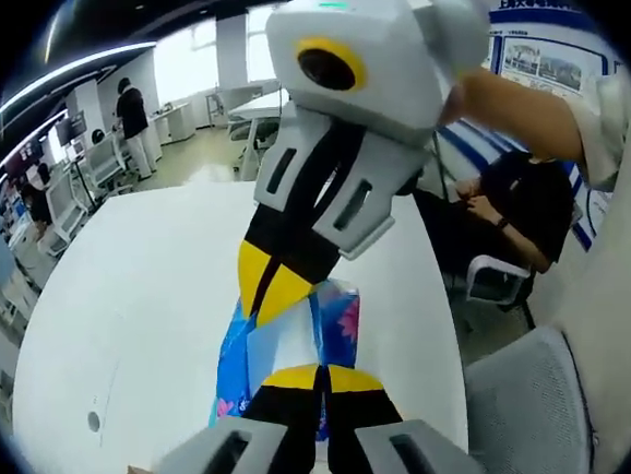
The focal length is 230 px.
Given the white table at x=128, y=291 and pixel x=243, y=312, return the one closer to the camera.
pixel x=243, y=312
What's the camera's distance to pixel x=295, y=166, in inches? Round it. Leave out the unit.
4
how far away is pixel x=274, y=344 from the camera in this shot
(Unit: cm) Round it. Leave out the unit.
12
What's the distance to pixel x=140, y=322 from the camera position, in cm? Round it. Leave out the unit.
31
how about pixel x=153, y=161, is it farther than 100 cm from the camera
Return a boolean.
True
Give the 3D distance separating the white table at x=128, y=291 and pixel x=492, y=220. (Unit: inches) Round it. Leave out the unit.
43
